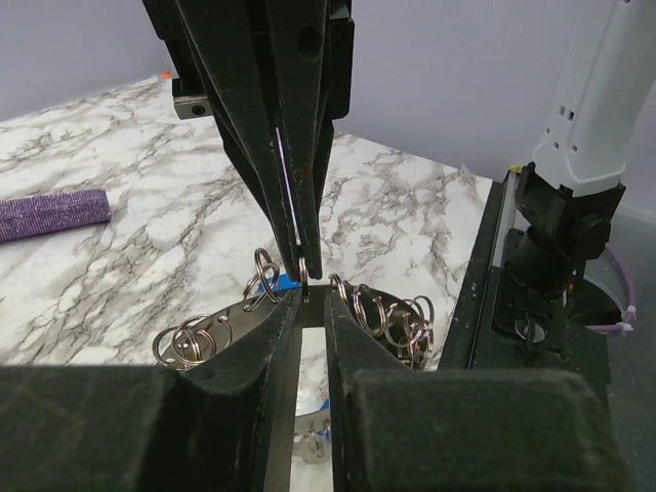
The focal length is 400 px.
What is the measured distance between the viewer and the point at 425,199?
0.59m

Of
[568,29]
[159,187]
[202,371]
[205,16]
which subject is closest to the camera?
[202,371]

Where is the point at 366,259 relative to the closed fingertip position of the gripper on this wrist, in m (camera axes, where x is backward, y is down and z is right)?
(-0.319, -0.008, 0.048)

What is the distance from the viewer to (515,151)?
2.254ft

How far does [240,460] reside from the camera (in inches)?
2.38

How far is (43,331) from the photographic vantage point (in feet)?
1.11

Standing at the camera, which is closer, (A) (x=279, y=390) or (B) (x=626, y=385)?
(A) (x=279, y=390)

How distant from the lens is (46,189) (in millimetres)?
491

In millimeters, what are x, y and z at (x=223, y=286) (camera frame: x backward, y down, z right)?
(-407, 36, -108)

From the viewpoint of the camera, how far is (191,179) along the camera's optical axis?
0.55 meters

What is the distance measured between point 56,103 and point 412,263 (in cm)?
65.9

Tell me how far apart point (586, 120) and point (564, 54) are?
0.36m

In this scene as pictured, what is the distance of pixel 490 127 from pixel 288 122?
25.33 inches

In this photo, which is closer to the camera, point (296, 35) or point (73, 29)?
point (296, 35)

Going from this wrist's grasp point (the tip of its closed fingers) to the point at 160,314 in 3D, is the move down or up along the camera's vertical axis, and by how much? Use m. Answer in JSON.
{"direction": "down", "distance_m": 0.040}

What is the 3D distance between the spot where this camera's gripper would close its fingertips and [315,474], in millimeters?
192

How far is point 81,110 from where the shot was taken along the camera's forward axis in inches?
26.38

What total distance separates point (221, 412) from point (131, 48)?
92.2 centimetres

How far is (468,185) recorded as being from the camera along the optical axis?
64.6cm

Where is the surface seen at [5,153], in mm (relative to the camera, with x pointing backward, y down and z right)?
(-539, -132, -441)

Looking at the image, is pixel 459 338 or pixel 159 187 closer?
pixel 459 338

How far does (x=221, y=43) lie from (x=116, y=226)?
1.308 feet

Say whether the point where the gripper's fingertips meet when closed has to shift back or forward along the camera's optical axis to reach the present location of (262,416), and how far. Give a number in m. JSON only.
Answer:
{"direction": "back", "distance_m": 0.080}

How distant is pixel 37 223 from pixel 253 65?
404 mm

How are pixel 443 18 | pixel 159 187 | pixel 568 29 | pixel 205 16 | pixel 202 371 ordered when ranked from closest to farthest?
pixel 202 371, pixel 205 16, pixel 159 187, pixel 568 29, pixel 443 18

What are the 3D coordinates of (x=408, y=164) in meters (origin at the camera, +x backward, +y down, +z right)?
(-0.672, -0.145, 0.130)

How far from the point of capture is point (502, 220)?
1.894 ft
